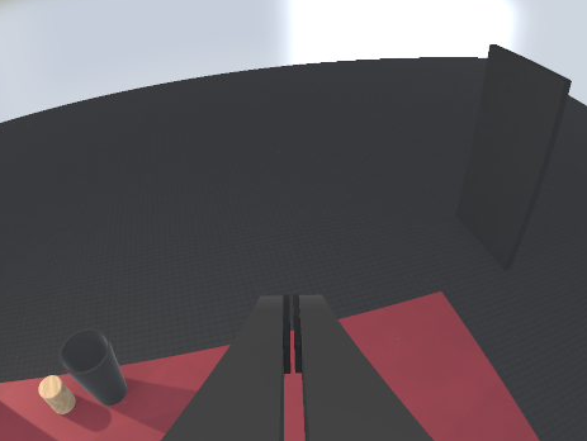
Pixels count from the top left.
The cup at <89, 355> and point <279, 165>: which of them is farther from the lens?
Point <279, 165> is farther.
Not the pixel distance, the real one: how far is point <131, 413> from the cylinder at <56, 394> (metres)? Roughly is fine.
Roughly 0.10 m.
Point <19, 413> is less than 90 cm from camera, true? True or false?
True
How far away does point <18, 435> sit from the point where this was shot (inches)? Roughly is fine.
The depth is 16 in.
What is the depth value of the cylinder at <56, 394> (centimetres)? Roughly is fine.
It's about 42 cm away.
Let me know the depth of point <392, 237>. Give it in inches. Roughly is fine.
Estimated at 82 in.
